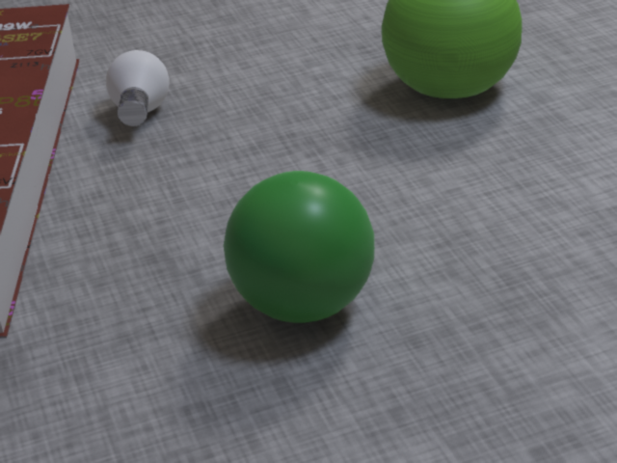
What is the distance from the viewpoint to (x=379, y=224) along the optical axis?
0.53 meters

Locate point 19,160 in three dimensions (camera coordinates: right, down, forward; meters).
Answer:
(-0.121, -0.030, 0.524)

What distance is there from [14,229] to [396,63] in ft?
0.65

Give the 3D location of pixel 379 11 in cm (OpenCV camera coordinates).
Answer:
(4.0, -12.3, 69.9)

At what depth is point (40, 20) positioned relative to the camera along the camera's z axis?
63.7cm

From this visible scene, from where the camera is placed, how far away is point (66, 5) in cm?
65.1

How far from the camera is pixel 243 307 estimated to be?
0.49 m

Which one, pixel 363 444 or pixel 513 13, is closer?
pixel 363 444

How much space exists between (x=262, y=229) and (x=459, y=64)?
17.5 centimetres

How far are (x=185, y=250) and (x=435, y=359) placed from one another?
0.12 m

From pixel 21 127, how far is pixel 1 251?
81 millimetres

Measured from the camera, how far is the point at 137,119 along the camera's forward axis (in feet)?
1.93

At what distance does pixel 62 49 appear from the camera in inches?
24.90

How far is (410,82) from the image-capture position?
0.60 meters

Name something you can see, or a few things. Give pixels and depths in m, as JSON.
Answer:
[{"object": "bulb", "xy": [137, 85], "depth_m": 0.595}]

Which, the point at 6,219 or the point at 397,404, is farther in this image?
the point at 6,219

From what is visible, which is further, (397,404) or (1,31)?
(1,31)

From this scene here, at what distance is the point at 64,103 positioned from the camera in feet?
2.06
